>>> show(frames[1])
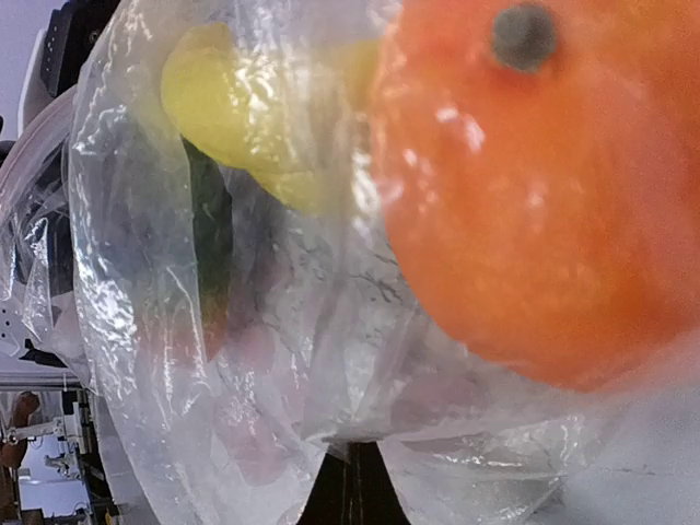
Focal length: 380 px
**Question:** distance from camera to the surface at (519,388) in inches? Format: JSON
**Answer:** {"result_in": 3.4}

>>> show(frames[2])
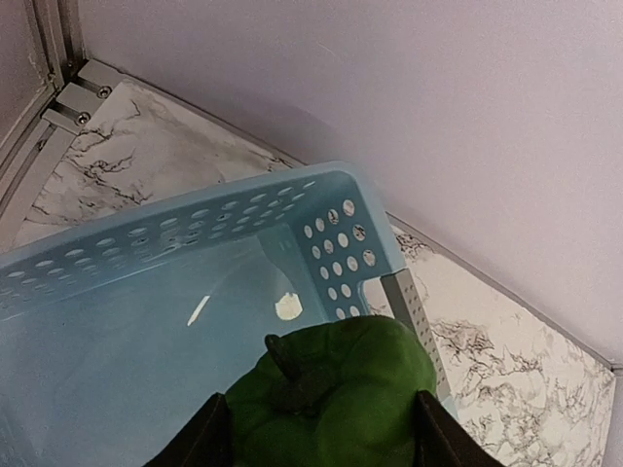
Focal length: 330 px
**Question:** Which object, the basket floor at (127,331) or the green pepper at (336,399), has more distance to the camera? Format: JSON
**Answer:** {"result": "basket floor"}

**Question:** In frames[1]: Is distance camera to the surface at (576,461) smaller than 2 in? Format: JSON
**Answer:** {"result": false}

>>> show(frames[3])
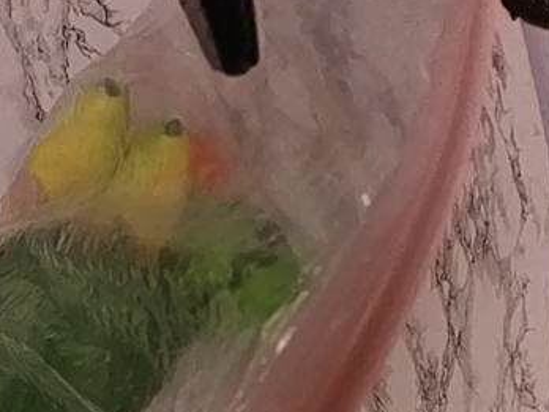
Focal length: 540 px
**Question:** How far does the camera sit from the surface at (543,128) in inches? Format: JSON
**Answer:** {"result_in": 23.3}

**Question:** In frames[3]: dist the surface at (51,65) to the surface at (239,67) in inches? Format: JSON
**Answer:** {"result_in": 11.5}

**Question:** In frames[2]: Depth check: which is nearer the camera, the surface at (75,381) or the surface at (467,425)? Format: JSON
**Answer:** {"result": "surface at (75,381)"}

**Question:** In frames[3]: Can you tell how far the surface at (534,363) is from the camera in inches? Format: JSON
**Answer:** {"result_in": 21.1}

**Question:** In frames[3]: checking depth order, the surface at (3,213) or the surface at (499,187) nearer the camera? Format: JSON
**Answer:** {"result": "surface at (3,213)"}

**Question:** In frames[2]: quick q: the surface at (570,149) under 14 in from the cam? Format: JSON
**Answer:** {"result": true}

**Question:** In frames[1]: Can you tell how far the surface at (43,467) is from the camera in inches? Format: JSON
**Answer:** {"result_in": 95.1}

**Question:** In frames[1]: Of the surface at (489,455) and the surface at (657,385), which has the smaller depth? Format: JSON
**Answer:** {"result": "surface at (657,385)"}

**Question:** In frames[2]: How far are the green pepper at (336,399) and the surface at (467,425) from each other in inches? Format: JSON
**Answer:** {"result_in": 11.6}

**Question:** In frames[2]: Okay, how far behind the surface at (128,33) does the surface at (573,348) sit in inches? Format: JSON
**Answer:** {"result_in": 9.8}

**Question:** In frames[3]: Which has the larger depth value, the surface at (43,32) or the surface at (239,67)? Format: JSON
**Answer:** {"result": "surface at (43,32)"}

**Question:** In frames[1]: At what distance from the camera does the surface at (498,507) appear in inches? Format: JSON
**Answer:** {"result_in": 3.4}

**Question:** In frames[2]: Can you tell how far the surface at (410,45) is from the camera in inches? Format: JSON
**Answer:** {"result_in": 5.9}

